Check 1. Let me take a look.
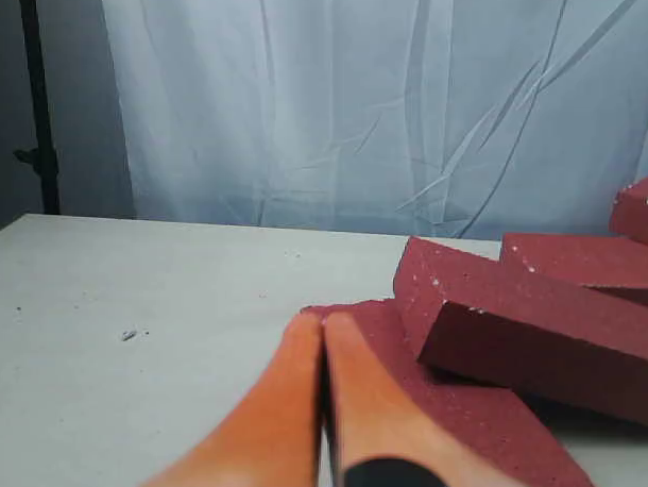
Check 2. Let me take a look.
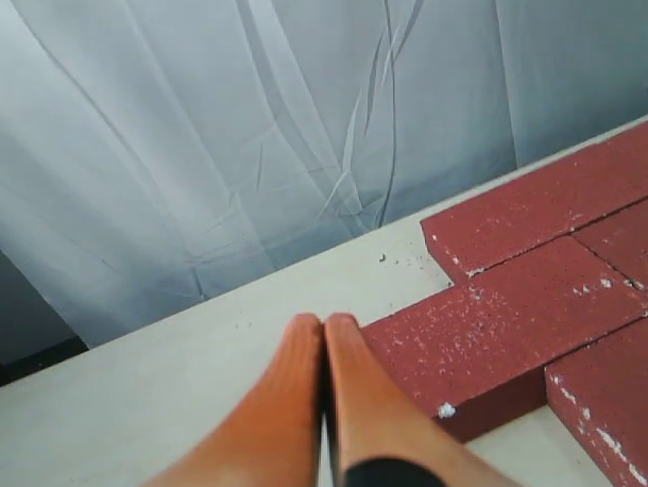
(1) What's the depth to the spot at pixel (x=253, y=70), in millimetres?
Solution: 641 mm
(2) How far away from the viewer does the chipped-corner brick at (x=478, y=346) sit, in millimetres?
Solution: 463 mm
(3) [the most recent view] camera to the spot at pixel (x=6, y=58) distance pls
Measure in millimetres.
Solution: 569 mm
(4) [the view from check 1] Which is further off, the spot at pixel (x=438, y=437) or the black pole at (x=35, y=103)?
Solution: the black pole at (x=35, y=103)
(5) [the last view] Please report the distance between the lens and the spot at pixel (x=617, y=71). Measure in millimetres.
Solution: 747 mm
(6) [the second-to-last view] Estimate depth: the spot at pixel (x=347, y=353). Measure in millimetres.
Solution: 96 mm
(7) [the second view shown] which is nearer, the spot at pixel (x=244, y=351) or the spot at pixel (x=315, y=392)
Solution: the spot at pixel (x=315, y=392)
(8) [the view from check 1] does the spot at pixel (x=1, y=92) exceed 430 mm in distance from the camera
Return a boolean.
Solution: true
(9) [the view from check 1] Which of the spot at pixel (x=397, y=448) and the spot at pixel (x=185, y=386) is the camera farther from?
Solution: the spot at pixel (x=185, y=386)
